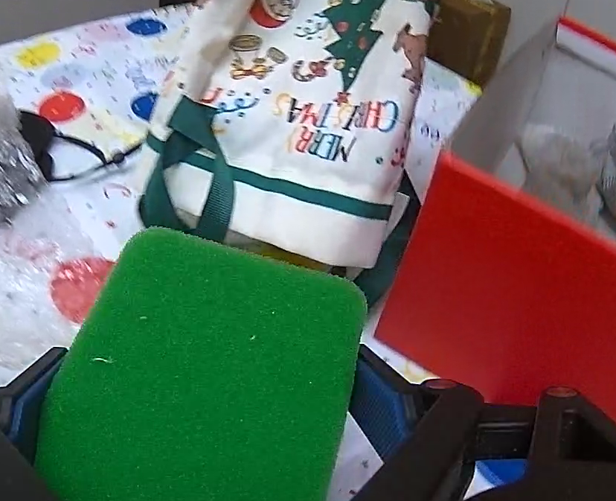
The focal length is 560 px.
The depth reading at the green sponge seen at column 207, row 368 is 4.3 inches.
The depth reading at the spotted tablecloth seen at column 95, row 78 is 15.3 inches.
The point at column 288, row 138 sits 8.4 inches from the camera.
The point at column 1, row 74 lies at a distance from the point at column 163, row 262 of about 14.5 inches.
